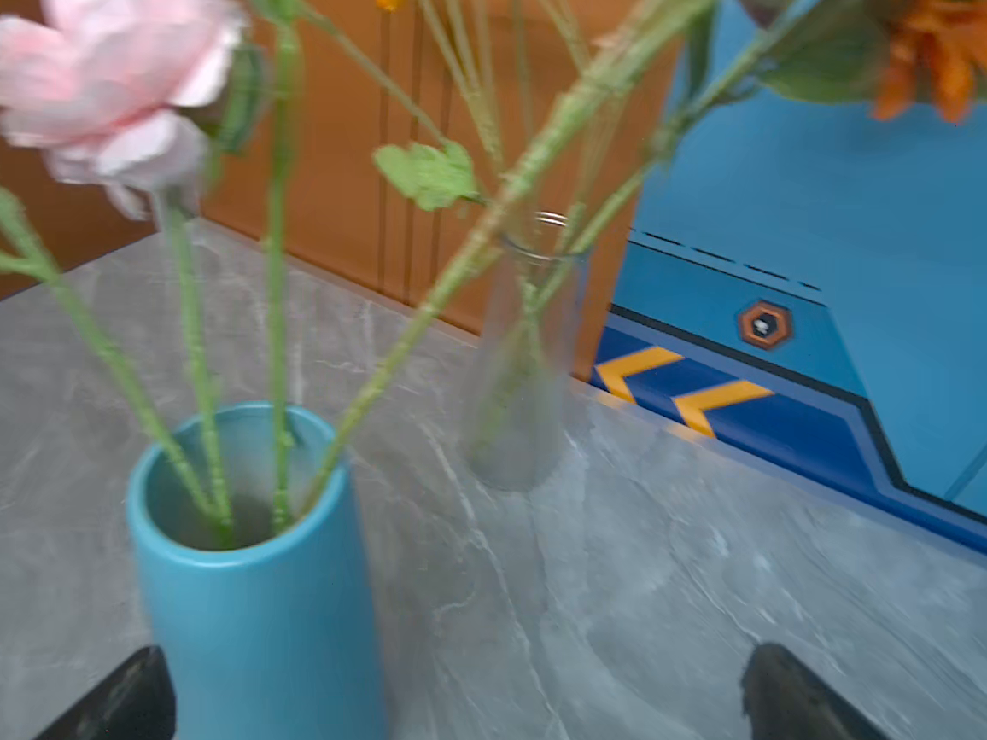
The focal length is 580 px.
fingertips to the teal vase near (260, 612), forward component along the gripper's axis only, in cm? Answer in a sentence.
Depth-wise, along the approach, the teal vase near (260, 612) lies in front of the fingers by 6.6 centimetres.
Looking at the image, does the teal vase near (260, 612) sit to the right of the end effector?
No
By how much should the gripper move forward to bring its tips level with the pink-bloomed flower near (90, 78), in cm? Answer in a sentence.
In the gripper's forward direction, the gap from the tips to the pink-bloomed flower near (90, 78) measures 10.2 centimetres.
If I want the fingers aimed exactly at the pink-bloomed flower near (90, 78), how do I shift them without going forward, in cm? Answer in a sentence.
For a straight-on approach to the pink-bloomed flower near (90, 78), shift the end effector 9.4 centimetres to the left and 7.8 centimetres up.
